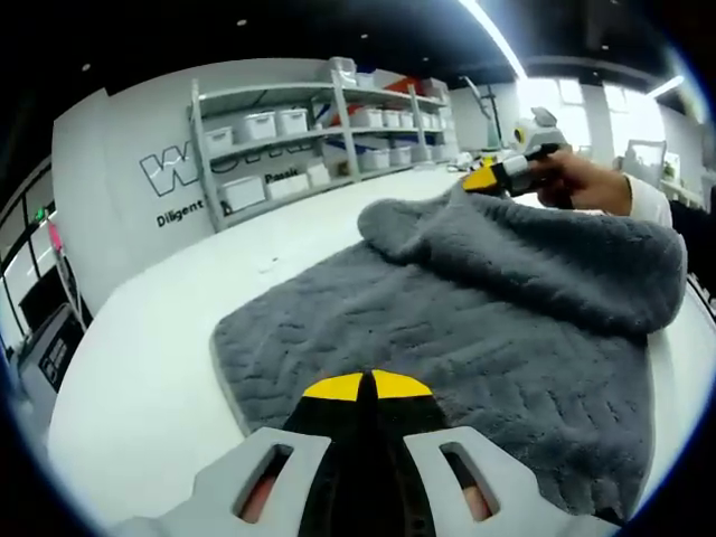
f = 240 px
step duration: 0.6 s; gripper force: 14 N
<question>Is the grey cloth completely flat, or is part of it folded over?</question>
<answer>Part of it is folded over</answer>
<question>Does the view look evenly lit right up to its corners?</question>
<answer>No, the corners are dark</answer>
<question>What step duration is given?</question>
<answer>0.6 s</answer>
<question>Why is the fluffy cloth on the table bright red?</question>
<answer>It isn't red; it's grey</answer>
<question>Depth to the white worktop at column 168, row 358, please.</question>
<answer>0.17 m</answer>
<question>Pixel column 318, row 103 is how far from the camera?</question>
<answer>2.57 m</answer>
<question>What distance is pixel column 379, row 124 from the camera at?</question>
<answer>2.66 m</answer>
